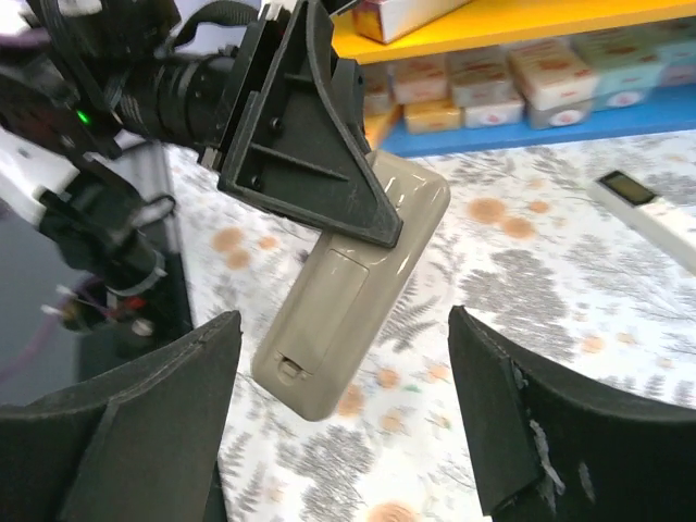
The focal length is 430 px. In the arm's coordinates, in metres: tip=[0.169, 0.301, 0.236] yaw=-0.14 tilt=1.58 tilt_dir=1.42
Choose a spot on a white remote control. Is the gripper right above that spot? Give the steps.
White remote control: at (663, 223)
Where the gripper would land: (394, 484)
Gap right in the picture ≈ 0.263 m
Gap up in the picture ≈ 0.199 m
Picture right, in the arm's axes = (cos(yaw), sin(yaw)) = (cos(-0.14), sin(-0.14)) = (0.990, -0.140)
Picture up, in the arm's axes = (-sin(yaw), cos(yaw)) = (0.140, 0.990)
Move = gap right · picture right + gap up · picture up = 0.263 · (0.990, -0.140) + 0.199 · (0.140, 0.990) = (0.288, 0.160) m
Target = tip + move = (0.169, 0.301) + (0.288, 0.160) = (0.457, 0.461) m
Distance to move = √(0.288² + 0.160²) = 0.329 m
Lined up (within 0.02 m)? 0.329 ≥ 0.02, so no
